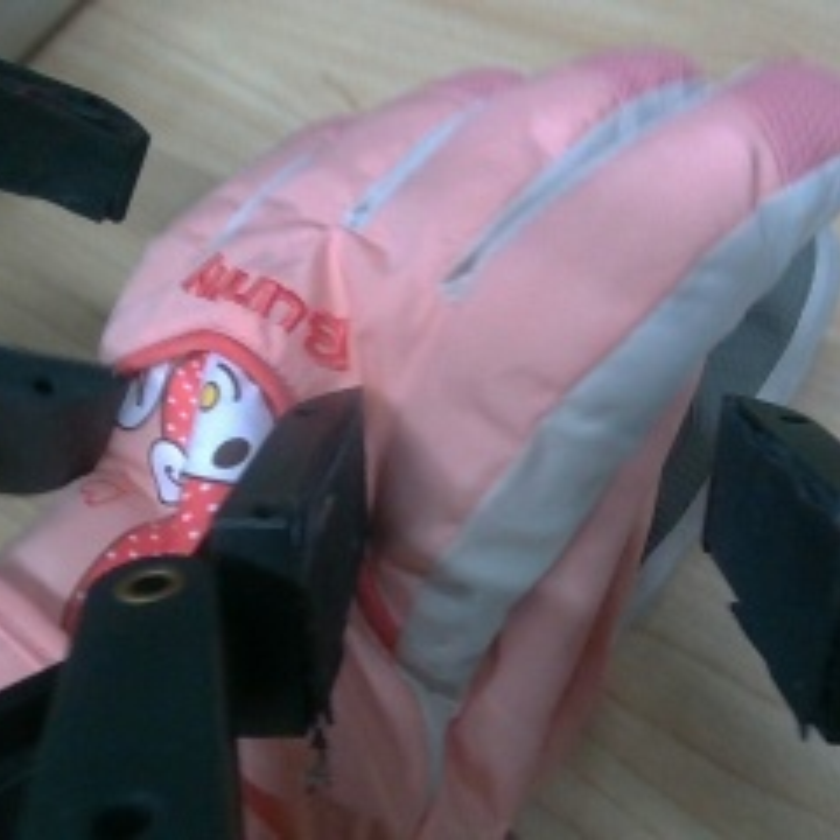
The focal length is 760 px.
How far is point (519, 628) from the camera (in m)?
0.10
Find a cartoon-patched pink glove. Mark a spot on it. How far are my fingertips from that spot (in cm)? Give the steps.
Where the fingertips would meet: pixel (524, 463), depth ≈ 11.2 cm
Cartoon-patched pink glove: pixel (495, 253), depth ≈ 8.9 cm
Ahead = object depth - fingertip depth = 8.9 - 11.2 = -2.3 cm
Right of the fingertips ≈ -0.5 cm
Down from the fingertips ≈ -2.6 cm
Straight-line distance = √(ahead² + right² + down²) = √((-2.3)² + (-0.5)² + (-2.6)²) = 3.5 cm
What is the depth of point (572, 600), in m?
0.10
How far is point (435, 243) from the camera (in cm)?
9.3
